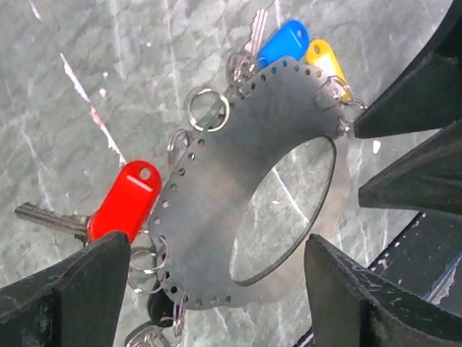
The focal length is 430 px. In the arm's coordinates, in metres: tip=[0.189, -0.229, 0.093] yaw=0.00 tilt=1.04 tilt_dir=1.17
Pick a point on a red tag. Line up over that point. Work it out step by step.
Red tag: at (124, 211)
Where the gripper would land: (137, 228)
Offset right in the picture ≈ -0.008 m
Offset up in the picture ≈ 0.008 m
Picture right, in the arm's axes = (cos(yaw), sin(yaw)) = (cos(0.00), sin(0.00)) = (1.000, 0.000)
Picture up, in the arm's axes = (-sin(yaw), cos(yaw)) = (0.000, 1.000)
Move = offset right * picture right + offset up * picture up = -0.008 * (1.000, 0.000) + 0.008 * (0.000, 1.000) = (-0.008, 0.008) m
New position = tip + move = (0.189, -0.229) + (-0.008, 0.008) = (0.181, -0.221) m
Length of the move = sqrt((-0.008)^2 + 0.008^2) = 0.011 m
Lined up already (within 0.02 m)? 0.011 < 0.02, so yes
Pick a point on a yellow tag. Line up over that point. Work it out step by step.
Yellow tag: at (318, 56)
Where the gripper would land: (137, 228)
Offset right in the picture ≈ 0.121 m
Offset up in the picture ≈ 0.110 m
Picture right, in the arm's axes = (cos(yaw), sin(yaw)) = (cos(0.00), sin(0.00)) = (1.000, 0.000)
Picture up, in the arm's axes = (-sin(yaw), cos(yaw)) = (0.000, 1.000)
Move = offset right * picture right + offset up * picture up = 0.121 * (1.000, 0.000) + 0.110 * (0.000, 1.000) = (0.121, 0.110) m
New position = tip + move = (0.189, -0.229) + (0.121, 0.110) = (0.310, -0.119) m
Length of the move = sqrt(0.121^2 + 0.110^2) = 0.164 m
Lined up already (within 0.02 m)? 0.164 >= 0.02, so no
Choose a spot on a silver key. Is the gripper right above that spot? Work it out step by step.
Silver key: at (69, 224)
Where the gripper would land: (137, 228)
Offset right in the picture ≈ -0.032 m
Offset up in the picture ≈ 0.002 m
Picture right, in the arm's axes = (cos(yaw), sin(yaw)) = (cos(0.00), sin(0.00)) = (1.000, 0.000)
Picture up, in the arm's axes = (-sin(yaw), cos(yaw)) = (0.000, 1.000)
Move = offset right * picture right + offset up * picture up = -0.032 * (1.000, 0.000) + 0.002 * (0.000, 1.000) = (-0.032, 0.002) m
New position = tip + move = (0.189, -0.229) + (-0.032, 0.002) = (0.157, -0.227) m
Length of the move = sqrt((-0.032)^2 + 0.002^2) = 0.032 m
Lined up (within 0.02 m)? 0.032 >= 0.02, so no
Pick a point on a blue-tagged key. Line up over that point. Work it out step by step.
Blue-tagged key: at (287, 43)
Where the gripper would land: (137, 228)
Offset right in the picture ≈ 0.093 m
Offset up in the picture ≈ 0.112 m
Picture right, in the arm's axes = (cos(yaw), sin(yaw)) = (cos(0.00), sin(0.00)) = (1.000, 0.000)
Picture up, in the arm's axes = (-sin(yaw), cos(yaw)) = (0.000, 1.000)
Move = offset right * picture right + offset up * picture up = 0.093 * (1.000, 0.000) + 0.112 * (0.000, 1.000) = (0.093, 0.112) m
New position = tip + move = (0.189, -0.229) + (0.093, 0.112) = (0.282, -0.117) m
Length of the move = sqrt(0.093^2 + 0.112^2) = 0.146 m
Lined up already (within 0.02 m)? 0.146 >= 0.02, so no
